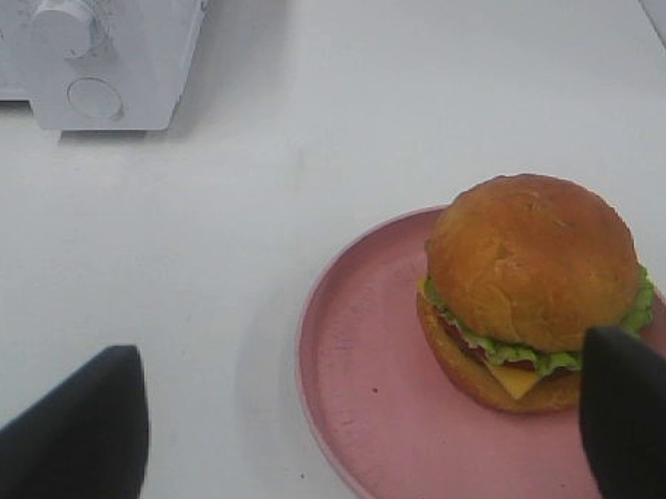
Q1. Measure how far the pink plate at x=369, y=413 is from the gripper's fingertips.
A1. about 277 mm

